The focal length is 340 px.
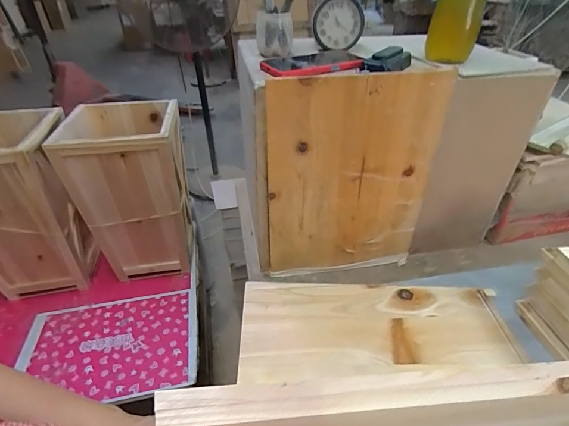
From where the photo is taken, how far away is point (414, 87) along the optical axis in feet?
1.609

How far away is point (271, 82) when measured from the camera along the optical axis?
0.455 m

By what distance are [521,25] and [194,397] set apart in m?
1.658

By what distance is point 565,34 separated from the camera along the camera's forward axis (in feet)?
4.146

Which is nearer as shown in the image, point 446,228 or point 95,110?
point 446,228

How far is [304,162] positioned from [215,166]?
1.808 metres

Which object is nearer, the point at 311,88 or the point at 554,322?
the point at 311,88

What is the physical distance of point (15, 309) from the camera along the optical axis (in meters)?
0.928

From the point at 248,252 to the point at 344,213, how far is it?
0.228 m

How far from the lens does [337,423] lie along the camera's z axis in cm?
26.5

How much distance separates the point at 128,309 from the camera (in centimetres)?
89.9

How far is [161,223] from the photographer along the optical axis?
2.871 ft

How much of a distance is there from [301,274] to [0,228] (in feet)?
2.259

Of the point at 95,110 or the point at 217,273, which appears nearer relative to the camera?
the point at 95,110

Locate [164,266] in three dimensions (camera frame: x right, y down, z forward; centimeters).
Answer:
(-34.3, 15.4, 97.2)

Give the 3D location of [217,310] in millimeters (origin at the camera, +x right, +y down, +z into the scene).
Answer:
(-273, 396, 1378)

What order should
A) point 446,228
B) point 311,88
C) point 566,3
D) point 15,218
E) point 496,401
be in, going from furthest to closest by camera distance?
point 566,3 > point 15,218 > point 446,228 > point 311,88 > point 496,401

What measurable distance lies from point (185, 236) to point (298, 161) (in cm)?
51.2

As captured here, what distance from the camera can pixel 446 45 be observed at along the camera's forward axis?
553 millimetres

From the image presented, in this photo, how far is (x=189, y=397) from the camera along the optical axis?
0.774 feet

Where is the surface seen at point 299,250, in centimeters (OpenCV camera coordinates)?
(2.9, 7.0, 63.2)

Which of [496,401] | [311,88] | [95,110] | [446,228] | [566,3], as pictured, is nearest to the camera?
[496,401]

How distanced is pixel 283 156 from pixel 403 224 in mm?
278
